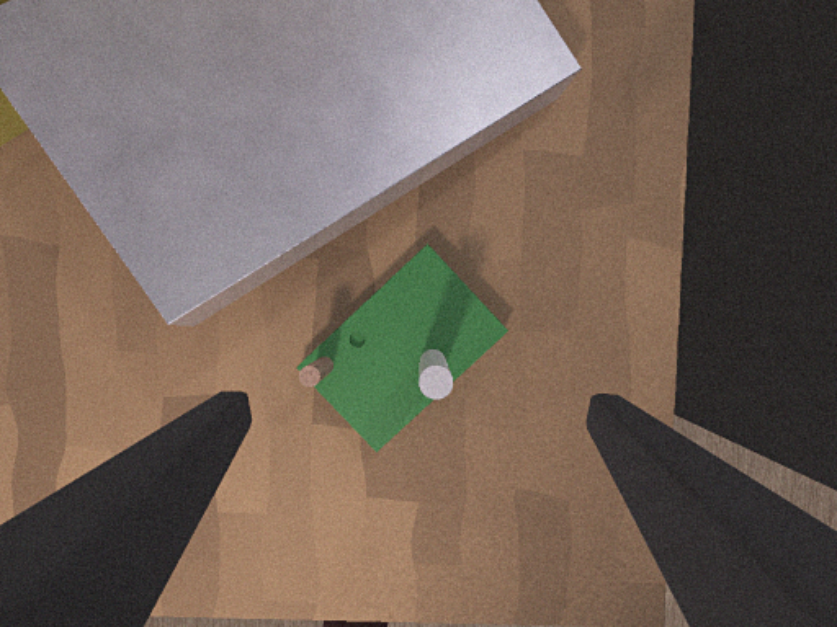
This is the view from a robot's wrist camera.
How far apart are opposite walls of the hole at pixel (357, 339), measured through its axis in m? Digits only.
0.009

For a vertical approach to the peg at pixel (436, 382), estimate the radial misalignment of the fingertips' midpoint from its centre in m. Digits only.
0.010

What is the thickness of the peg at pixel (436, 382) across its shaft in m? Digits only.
0.016

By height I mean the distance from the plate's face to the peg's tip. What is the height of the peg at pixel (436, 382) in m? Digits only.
0.053

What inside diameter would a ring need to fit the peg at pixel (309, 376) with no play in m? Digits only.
0.011

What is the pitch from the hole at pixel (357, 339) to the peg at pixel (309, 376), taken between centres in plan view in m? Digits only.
0.025

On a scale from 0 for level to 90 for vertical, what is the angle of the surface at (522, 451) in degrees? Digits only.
0

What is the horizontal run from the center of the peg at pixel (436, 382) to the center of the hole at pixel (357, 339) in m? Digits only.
0.047

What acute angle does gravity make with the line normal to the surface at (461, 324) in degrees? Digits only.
0

